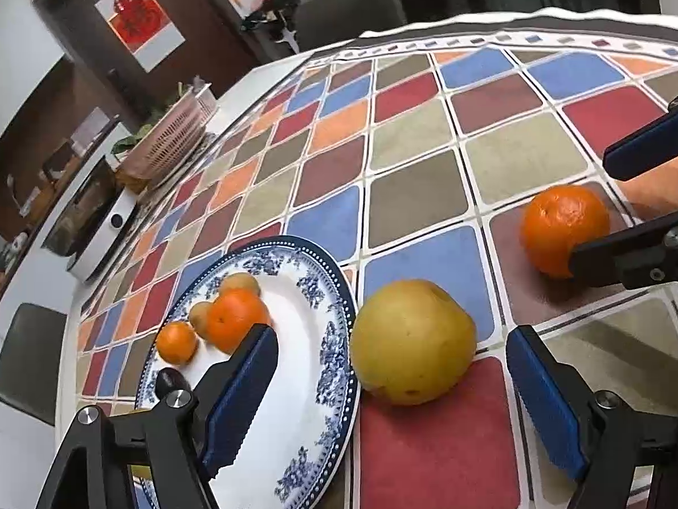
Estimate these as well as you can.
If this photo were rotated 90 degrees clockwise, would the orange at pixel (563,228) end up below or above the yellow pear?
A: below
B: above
A

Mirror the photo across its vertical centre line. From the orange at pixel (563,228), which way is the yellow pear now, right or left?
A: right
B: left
A

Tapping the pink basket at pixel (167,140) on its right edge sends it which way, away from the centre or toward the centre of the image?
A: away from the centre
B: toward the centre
A

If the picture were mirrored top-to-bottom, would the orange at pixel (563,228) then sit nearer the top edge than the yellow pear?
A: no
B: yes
A

